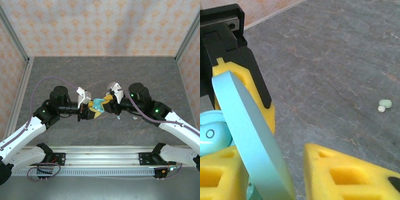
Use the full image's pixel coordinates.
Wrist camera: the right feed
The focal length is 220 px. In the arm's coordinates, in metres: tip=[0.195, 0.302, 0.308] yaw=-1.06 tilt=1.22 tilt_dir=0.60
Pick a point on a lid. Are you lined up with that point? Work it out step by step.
Lid: at (252, 135)
Where the gripper would land if lowered vertically: (277, 154)
Error right in the image ≈ -0.003 m
Error up in the image ≈ -0.003 m
Image right, in the arm's axes = (cos(yaw), sin(yaw)) = (cos(-1.06), sin(-1.06)) = (0.489, -0.872)
Image up, in the arm's axes = (-sin(yaw), cos(yaw)) = (0.872, 0.489)
Move = error right · image right + error up · image up = -0.003 · (0.489, -0.872) + (-0.003) · (0.872, 0.489) = (-0.004, 0.001) m
Target = tip + move = (0.195, 0.302) + (-0.004, 0.001) = (0.191, 0.303) m
Distance to move = √((-0.004)² + 0.001²) = 0.004 m
Lined up (within 0.02 m)? 0.004 < 0.02, so yes
